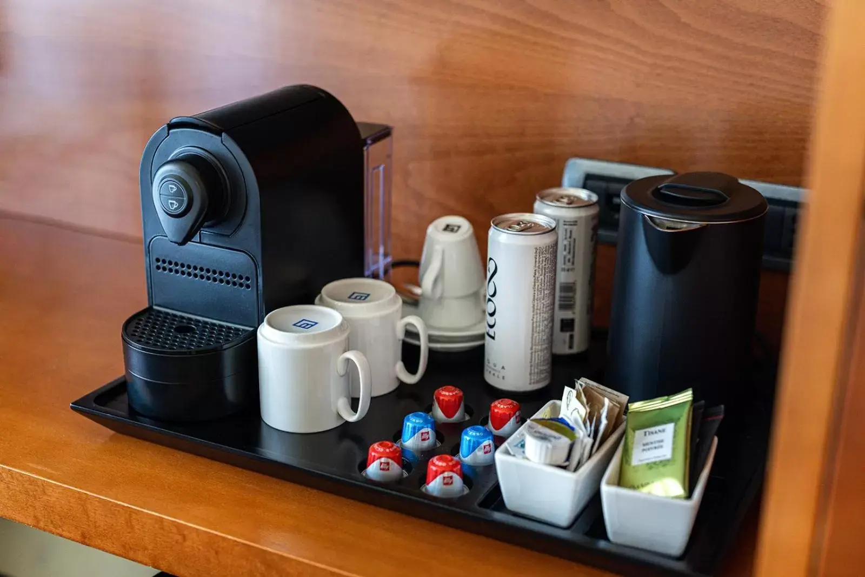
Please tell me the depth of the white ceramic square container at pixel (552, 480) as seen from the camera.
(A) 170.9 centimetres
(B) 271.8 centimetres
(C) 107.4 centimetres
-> C
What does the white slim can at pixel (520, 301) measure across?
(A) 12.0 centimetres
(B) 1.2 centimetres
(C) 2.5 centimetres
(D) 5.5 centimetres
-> D
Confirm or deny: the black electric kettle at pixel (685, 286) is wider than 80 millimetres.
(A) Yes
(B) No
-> A
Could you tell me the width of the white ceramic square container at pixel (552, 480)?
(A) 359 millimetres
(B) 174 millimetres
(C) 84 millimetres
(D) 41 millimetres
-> C
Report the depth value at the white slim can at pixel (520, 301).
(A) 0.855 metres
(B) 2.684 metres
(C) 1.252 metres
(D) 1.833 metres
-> C
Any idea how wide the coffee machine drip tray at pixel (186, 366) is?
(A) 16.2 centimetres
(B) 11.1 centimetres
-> B
